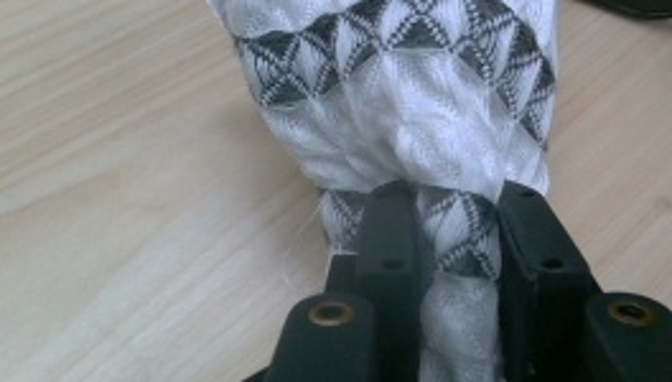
<question>farther from camera: the spot at (x=383, y=19) than the spot at (x=217, y=133)?
A. No
B. Yes</question>
<answer>A. No</answer>
<question>Tell me which of the spot at (x=449, y=370) and the spot at (x=11, y=230) is more distant from the lens.
A. the spot at (x=11, y=230)
B. the spot at (x=449, y=370)</question>
<answer>A. the spot at (x=11, y=230)</answer>
<question>How do the spot at (x=347, y=342) and the spot at (x=268, y=339) compare, which is closer to the camera?
A. the spot at (x=268, y=339)
B. the spot at (x=347, y=342)</question>
<answer>B. the spot at (x=347, y=342)</answer>
<question>For this image, determine the depth of the spot at (x=3, y=169).
A. 151 millimeters
B. 42 millimeters
C. 79 millimeters</question>
<answer>A. 151 millimeters</answer>
<question>In the actual world, the spot at (x=347, y=342) is how far from the spot at (x=11, y=230)?
A. 190 millimeters
B. 44 millimeters
C. 117 millimeters
D. 72 millimeters</question>
<answer>C. 117 millimeters</answer>
